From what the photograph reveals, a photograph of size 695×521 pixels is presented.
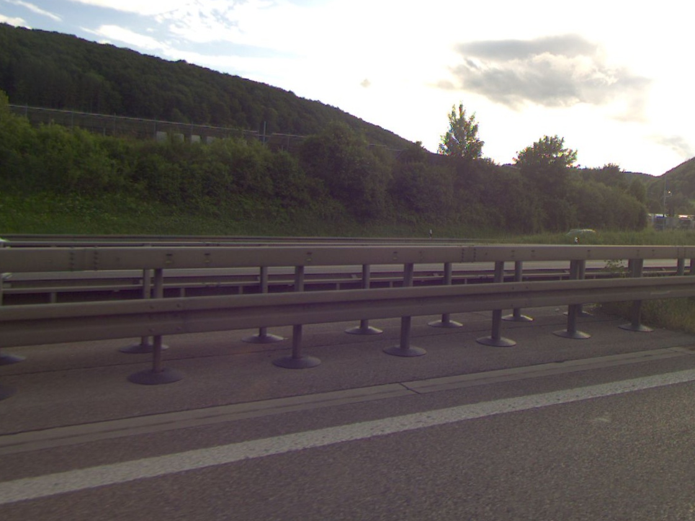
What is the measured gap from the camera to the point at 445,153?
179ft

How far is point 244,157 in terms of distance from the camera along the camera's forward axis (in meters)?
41.6

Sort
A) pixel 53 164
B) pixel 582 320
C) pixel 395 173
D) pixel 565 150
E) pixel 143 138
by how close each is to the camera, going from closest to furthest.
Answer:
pixel 582 320
pixel 53 164
pixel 143 138
pixel 395 173
pixel 565 150

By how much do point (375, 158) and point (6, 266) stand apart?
1604 inches

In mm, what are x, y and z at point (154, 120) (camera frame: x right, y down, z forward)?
(-13709, -9703, 45100)

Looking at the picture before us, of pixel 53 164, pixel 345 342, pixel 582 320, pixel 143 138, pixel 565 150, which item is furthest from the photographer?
pixel 565 150

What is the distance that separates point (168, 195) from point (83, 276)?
32.7m

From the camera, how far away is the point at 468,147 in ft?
170

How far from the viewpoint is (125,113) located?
4395 centimetres

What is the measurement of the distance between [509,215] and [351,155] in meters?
16.9

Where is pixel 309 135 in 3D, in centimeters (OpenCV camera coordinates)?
(-284, -924, 4705)

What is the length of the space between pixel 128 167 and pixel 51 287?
3362 centimetres

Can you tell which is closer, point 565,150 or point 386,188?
point 386,188

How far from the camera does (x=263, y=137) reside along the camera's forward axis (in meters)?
50.1

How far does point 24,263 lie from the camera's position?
5201mm

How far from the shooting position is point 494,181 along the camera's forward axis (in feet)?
176

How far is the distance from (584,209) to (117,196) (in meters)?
43.2

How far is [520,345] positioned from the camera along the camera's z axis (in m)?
7.28

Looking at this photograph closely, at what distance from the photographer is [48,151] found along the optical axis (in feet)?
118

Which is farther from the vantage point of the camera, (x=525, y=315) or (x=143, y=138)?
(x=143, y=138)

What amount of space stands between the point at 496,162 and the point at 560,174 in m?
7.13

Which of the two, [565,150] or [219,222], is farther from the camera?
[565,150]

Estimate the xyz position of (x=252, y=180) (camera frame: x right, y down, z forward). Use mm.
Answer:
(-6325, -5234, 42101)
